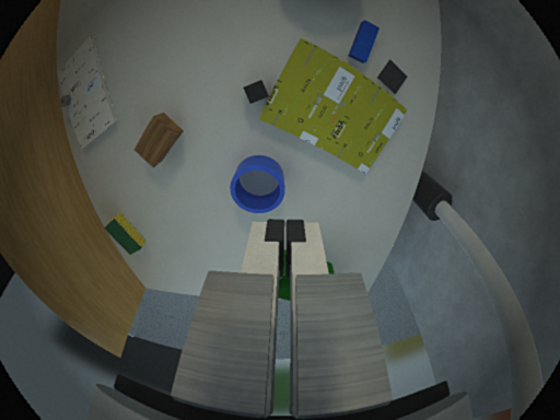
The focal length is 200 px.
Which has the lower depth value, the spot at (170, 51) or the sponge seen at (125, 234)? Tell me briefly. It's the spot at (170, 51).
Work out how far the tile seen at (392, 77) is from the camera's viewpoint. (in m) Roughly is fine. Tell me briefly. Somewhere near 0.24 m.
I'd like to know the distance between the block seen at (158, 139) and the tile seen at (392, 77). (in m) Roughly is fine. Tell me briefly. Somewhere around 0.41 m.
